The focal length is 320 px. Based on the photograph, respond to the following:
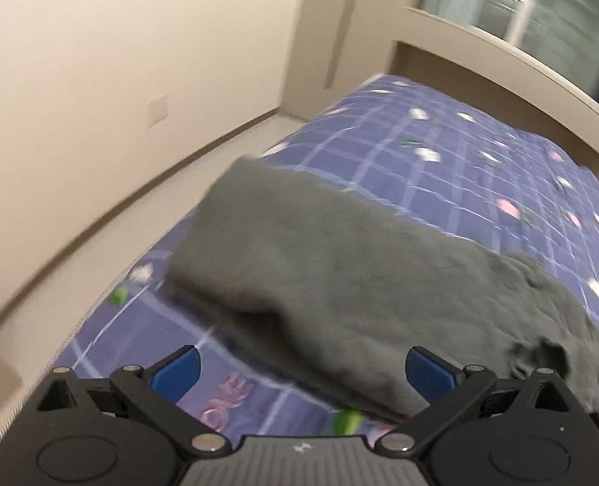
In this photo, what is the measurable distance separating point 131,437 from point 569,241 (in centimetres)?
68.5

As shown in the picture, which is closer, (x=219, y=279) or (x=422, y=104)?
(x=219, y=279)

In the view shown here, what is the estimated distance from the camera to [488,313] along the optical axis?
240 mm

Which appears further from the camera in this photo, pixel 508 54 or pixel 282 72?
pixel 282 72

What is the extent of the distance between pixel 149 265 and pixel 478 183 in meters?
0.512

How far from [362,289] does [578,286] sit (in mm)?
414

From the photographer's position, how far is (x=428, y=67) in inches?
59.75

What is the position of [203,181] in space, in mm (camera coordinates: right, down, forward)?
(-391, -257, 1262)

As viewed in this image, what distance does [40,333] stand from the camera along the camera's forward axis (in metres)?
0.677

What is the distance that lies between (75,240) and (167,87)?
615 mm

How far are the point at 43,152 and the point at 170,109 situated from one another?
1.709ft

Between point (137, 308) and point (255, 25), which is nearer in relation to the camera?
point (137, 308)

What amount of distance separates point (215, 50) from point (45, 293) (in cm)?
108.4

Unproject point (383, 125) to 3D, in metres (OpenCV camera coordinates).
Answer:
(0.156, -0.222, 0.564)

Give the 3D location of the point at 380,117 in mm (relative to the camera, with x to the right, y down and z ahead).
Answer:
(160, -253, 596)

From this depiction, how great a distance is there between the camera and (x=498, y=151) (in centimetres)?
68.4

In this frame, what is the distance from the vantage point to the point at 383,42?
54.15 inches

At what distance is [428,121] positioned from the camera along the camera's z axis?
2.199ft

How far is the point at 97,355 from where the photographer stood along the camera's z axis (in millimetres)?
176

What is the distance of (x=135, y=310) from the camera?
0.206 meters

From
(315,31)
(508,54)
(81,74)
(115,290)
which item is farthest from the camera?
(315,31)

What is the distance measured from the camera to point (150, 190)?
1.161m

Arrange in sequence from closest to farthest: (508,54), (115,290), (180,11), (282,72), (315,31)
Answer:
(115,290) → (180,11) → (508,54) → (315,31) → (282,72)
